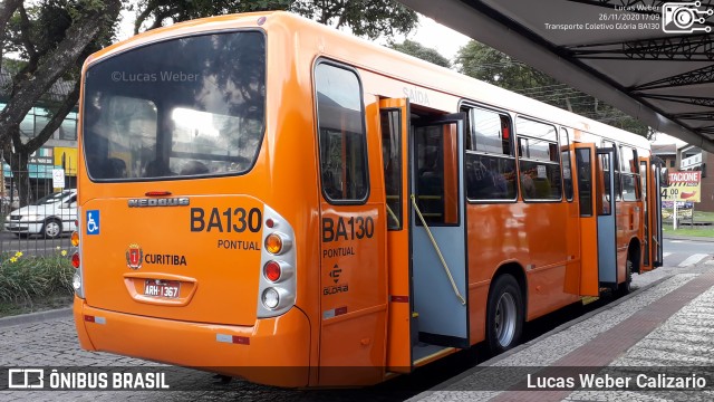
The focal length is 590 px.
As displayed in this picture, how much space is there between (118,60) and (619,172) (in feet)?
27.6

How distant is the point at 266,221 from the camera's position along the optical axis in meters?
4.02

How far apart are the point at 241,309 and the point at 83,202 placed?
6.82 feet

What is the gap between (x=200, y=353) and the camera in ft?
13.8

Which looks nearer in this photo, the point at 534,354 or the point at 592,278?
the point at 534,354

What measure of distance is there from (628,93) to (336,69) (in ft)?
45.4

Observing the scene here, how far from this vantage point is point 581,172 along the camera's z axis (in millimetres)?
8695

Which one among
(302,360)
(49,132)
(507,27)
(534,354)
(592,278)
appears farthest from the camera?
(49,132)

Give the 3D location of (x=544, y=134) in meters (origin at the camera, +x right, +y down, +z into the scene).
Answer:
(2.47, -0.87, 7.79)

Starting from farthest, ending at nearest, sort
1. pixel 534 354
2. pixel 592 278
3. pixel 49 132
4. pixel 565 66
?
pixel 49 132, pixel 565 66, pixel 592 278, pixel 534 354

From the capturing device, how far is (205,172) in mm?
4391

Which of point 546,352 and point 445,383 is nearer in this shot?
point 445,383

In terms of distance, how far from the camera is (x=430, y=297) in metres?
5.64

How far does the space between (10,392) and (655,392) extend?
5612 mm

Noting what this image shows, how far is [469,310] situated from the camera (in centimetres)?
558

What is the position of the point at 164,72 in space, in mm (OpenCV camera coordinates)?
(-1530, -1025, 4715)

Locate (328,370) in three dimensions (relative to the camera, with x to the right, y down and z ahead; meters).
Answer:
(-0.20, 1.21, 4.24)

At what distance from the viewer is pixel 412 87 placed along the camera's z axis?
17.5ft

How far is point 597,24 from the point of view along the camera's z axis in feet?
33.4

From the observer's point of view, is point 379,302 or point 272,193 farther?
point 379,302

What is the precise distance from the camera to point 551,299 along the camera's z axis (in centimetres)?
784

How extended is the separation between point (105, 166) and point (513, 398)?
12.4 feet

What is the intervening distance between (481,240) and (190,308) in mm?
3080
